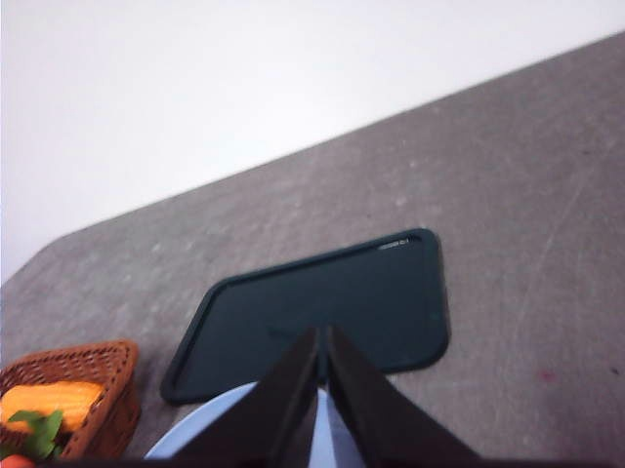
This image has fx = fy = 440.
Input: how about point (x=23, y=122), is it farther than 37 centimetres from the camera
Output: yes
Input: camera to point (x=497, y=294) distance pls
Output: 34.3 centimetres
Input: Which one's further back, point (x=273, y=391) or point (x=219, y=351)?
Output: point (x=219, y=351)
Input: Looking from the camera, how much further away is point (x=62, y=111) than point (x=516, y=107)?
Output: 23.3 centimetres
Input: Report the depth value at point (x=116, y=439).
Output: 36.5 centimetres
